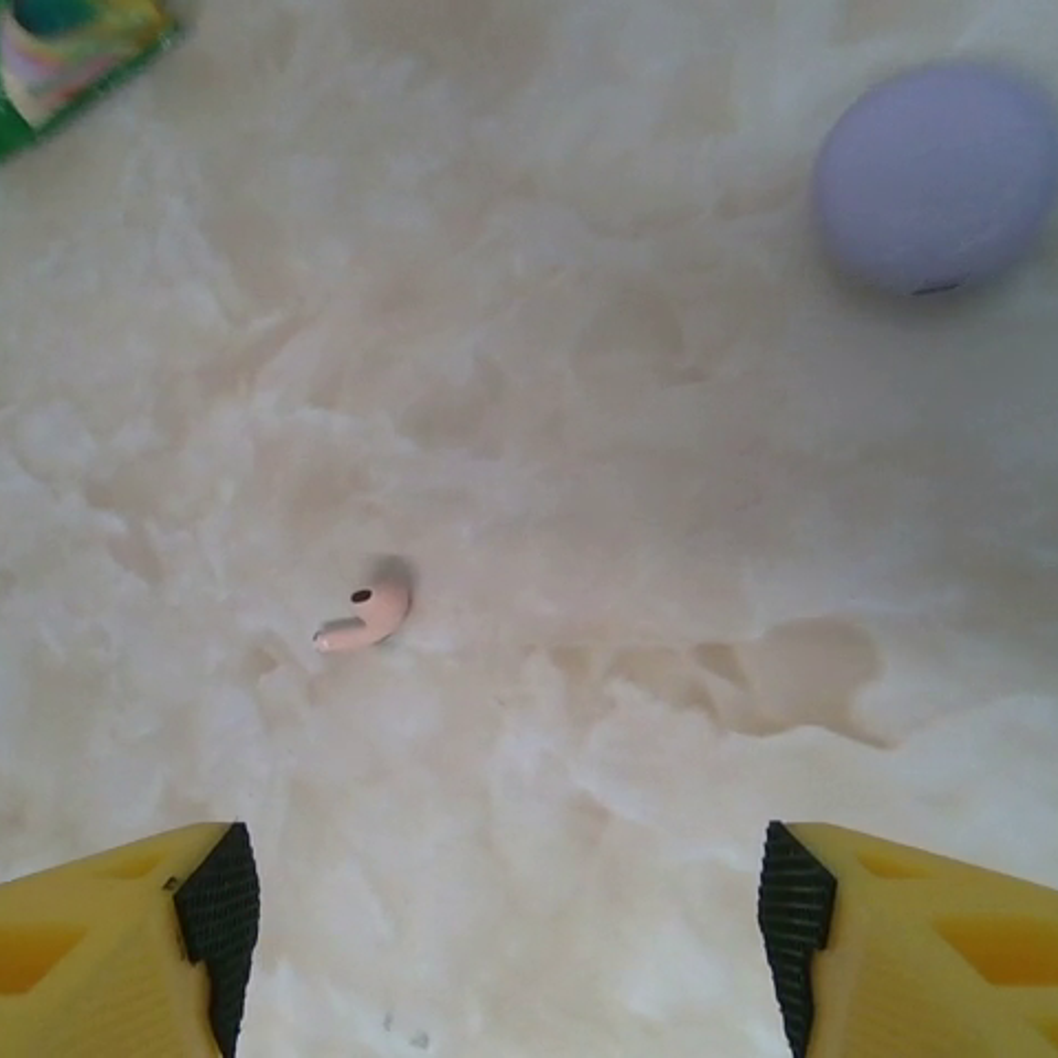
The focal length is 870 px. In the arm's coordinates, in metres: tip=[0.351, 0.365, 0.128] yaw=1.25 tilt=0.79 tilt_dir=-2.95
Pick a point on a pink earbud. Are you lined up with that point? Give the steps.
Pink earbud: at (364, 616)
Spot straight below the gripper: (733, 792)
Offset right in the image ≈ -0.093 m
Offset up in the image ≈ 0.044 m
Image right, in the arm's axes = (cos(yaw), sin(yaw)) = (cos(1.25), sin(1.25)) = (0.315, 0.949)
Image up, in the arm's axes = (-sin(yaw), cos(yaw)) = (-0.949, 0.315)
Move = offset right × image right + offset up × image up = -0.093 × (0.315, 0.949) + 0.044 × (-0.949, 0.315) = (-0.071, -0.074) m
Target = tip + move = (0.351, 0.365) + (-0.071, -0.074) = (0.280, 0.291) m
Length of the move = √((-0.071)² + (-0.074)²) = 0.103 m
Lined up (within 0.02 m)? 0.103 ≥ 0.02, so no
